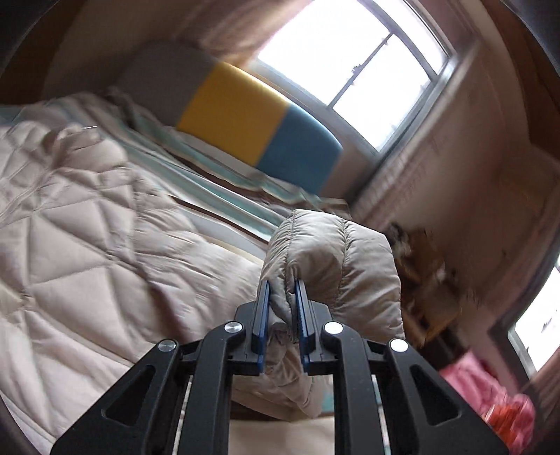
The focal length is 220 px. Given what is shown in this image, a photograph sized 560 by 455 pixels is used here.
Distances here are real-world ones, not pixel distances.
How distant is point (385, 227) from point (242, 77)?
3.979 feet

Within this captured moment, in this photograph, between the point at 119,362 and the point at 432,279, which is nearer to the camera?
the point at 119,362

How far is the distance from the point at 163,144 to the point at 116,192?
1.764ft

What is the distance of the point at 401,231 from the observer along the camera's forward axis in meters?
1.651

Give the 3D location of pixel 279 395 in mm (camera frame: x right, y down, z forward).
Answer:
(0, 153, 165)

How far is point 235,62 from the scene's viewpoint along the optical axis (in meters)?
0.783

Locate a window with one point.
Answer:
(350, 70)

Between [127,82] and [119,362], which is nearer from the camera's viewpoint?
[119,362]

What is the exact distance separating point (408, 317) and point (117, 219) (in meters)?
1.563

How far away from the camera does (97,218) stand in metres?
0.176

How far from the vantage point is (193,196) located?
47.4 cm

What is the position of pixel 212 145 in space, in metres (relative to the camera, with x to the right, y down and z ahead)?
(-0.268, -0.356, 0.791)

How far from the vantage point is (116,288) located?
5.56 inches

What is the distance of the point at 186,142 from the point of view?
71.7cm

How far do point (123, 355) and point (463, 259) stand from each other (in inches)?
108.36

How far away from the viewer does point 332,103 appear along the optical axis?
3.730 feet

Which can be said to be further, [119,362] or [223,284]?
[223,284]

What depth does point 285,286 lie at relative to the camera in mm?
119
